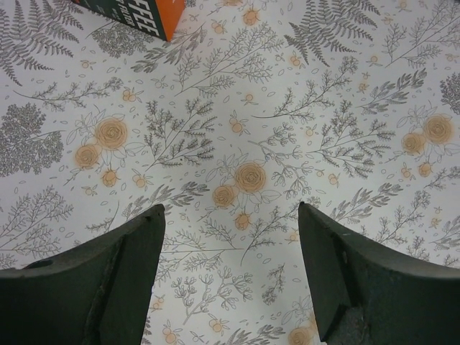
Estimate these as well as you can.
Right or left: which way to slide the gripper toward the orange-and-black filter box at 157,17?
Going by the photo, left.
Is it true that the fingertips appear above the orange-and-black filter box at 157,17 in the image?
No.
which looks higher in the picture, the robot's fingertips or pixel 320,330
The robot's fingertips are higher in the picture.
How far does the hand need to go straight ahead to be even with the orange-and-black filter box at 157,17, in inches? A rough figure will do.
10 in forward.
